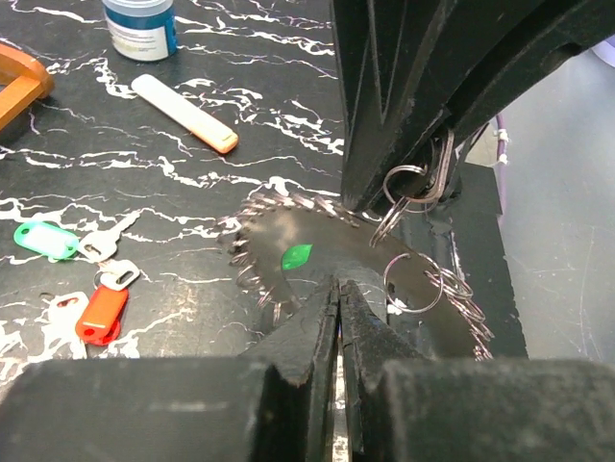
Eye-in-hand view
Placing a thin print of this photo face down on a lightbox and looking down through the paper, which side would the green-tagged key located at 42,238 appear on: right or left?
right
From the camera's view, is it untrue that the green-tagged key located at 42,238 is not to the right of the blue-white jar located at 147,26?
no
Right or left: which direction should I push the blue-white jar located at 147,26 to close its gap with the photo's centre line?
right
